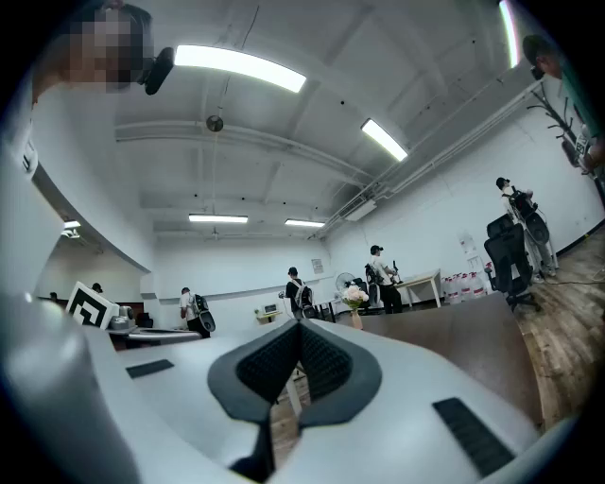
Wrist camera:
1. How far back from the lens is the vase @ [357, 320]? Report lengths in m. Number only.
0.828
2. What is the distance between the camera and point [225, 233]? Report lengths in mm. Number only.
3527
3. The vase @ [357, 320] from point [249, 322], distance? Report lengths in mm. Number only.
3326
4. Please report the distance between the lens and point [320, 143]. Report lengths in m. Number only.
2.281
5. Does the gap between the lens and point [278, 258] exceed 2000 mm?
yes
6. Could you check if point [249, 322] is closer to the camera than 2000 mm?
no
